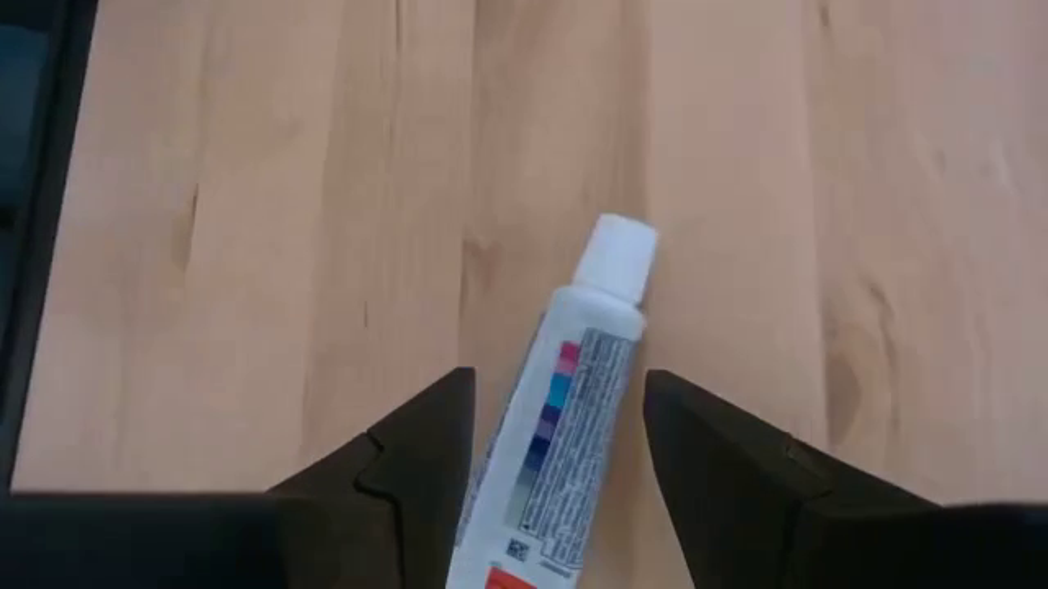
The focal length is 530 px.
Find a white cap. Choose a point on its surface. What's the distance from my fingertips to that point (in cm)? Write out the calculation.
Where the fingertips would meet: at (571, 389), depth ≈ 10.9 cm
White cap: at (618, 259), depth ≈ 12.2 cm
Forward = object depth − fingertip depth = 12.2 − 10.9 = 1.3 cm
Right of the fingertips ≈ 1.2 cm
Down from the fingertips ≈ -2.8 cm
Total distance = √(forward² + right² + down²) = √(1.3² + 1.2² + (-2.8)²) = 3.3 cm
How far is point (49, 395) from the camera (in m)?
0.17
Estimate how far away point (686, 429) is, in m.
0.08
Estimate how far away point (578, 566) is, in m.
0.13
